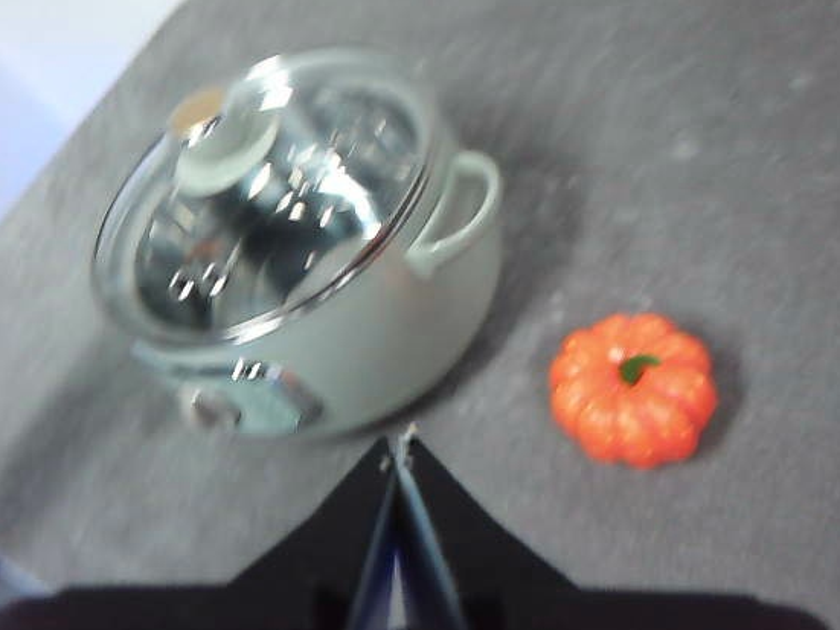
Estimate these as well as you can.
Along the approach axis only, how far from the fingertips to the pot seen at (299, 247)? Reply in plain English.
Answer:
Ignoring sideways offset, the pot is ahead of the fingertips along the tool axis by 422 millimeters.
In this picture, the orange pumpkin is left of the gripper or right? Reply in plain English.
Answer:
To grasp the orange pumpkin, the jaws have to slide right.
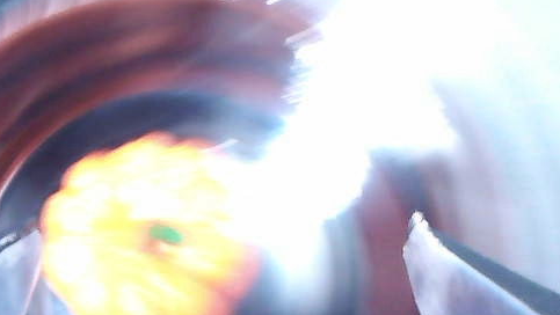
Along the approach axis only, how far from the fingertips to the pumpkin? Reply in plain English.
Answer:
Ignoring sideways offset, the pumpkin is ahead of the fingertips along the tool axis by 51 millimeters.
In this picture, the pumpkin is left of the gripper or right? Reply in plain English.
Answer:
To grasp the pumpkin, the jaws have to slide left.
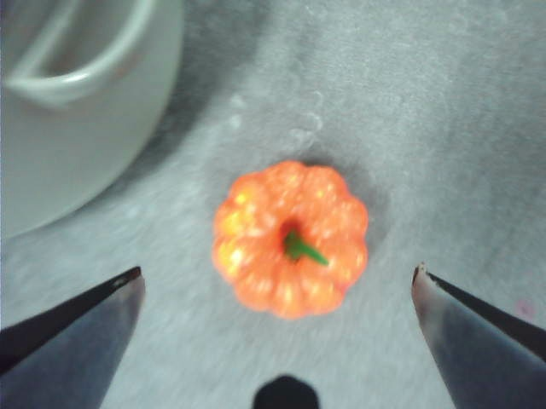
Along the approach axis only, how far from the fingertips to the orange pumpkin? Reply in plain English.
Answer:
Ignoring sideways offset, the orange pumpkin is ahead of the fingertips along the tool axis by 47 millimeters.
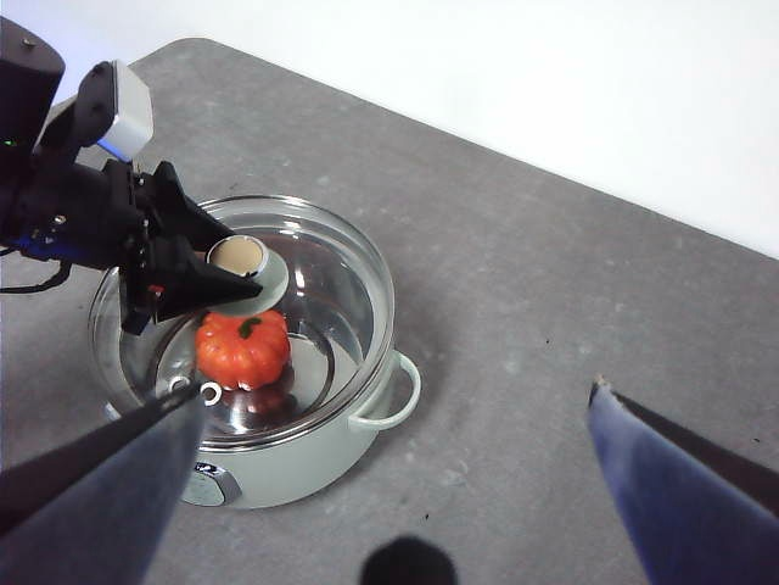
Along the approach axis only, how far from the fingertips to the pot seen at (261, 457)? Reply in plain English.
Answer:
Ignoring sideways offset, the pot is ahead of the fingertips along the tool axis by 206 millimeters.
